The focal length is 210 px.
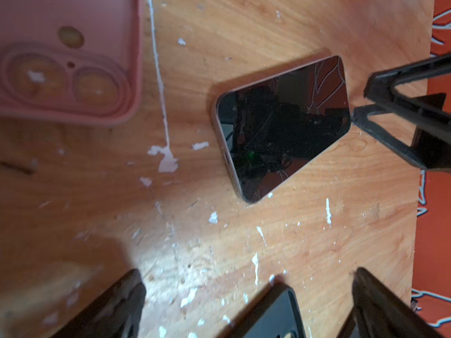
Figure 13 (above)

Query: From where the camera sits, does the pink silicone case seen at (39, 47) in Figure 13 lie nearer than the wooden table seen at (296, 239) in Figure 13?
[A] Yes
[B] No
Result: A
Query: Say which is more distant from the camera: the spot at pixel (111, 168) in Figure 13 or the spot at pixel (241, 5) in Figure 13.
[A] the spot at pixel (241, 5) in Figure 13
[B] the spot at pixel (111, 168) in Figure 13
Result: A
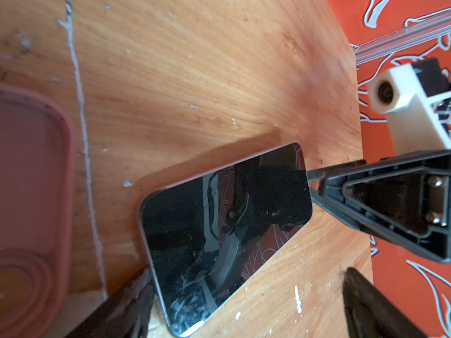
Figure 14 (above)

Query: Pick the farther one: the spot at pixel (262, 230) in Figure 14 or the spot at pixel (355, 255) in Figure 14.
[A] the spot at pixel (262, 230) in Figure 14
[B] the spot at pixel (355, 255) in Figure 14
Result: B
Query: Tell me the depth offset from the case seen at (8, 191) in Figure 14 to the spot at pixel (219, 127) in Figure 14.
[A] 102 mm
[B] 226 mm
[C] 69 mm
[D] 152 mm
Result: C
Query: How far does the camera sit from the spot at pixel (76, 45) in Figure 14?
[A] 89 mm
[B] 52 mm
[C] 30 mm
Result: A
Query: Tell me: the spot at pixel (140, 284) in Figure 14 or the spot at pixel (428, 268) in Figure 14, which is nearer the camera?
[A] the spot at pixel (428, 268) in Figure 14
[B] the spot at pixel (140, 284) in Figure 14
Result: B
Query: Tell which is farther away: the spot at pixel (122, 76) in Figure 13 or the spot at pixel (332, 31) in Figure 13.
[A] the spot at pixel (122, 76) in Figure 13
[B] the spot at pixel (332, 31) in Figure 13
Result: B
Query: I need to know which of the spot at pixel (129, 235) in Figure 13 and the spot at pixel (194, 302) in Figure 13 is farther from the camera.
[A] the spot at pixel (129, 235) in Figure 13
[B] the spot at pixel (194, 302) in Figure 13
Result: B
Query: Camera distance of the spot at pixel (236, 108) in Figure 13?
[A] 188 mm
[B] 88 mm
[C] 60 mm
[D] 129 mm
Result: D
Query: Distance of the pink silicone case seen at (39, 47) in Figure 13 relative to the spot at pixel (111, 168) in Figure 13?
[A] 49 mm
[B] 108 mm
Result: A
